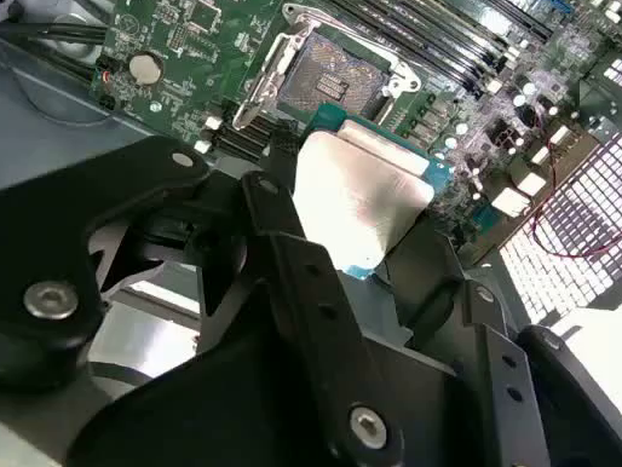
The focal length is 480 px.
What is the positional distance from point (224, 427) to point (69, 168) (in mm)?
53

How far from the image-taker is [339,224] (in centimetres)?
15.3

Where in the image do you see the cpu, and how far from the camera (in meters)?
[361,189], 0.144 meters

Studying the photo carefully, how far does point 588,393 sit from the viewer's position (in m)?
0.10

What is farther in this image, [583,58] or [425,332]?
[583,58]

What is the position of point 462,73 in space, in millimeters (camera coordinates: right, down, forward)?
(100, -106, 312)

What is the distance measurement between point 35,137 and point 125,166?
0.23m

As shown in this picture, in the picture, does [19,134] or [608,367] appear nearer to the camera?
[19,134]

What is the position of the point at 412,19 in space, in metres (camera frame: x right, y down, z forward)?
(0.063, -0.133, 0.295)

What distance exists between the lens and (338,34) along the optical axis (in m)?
0.30

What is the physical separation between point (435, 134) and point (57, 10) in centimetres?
27.0

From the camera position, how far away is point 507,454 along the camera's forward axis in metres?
0.07

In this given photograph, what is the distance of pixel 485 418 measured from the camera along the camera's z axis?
0.247 feet

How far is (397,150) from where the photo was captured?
5.46 inches

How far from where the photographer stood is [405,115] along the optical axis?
0.33 metres

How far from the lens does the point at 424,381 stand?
8.5cm

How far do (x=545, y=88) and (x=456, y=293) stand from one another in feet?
0.85
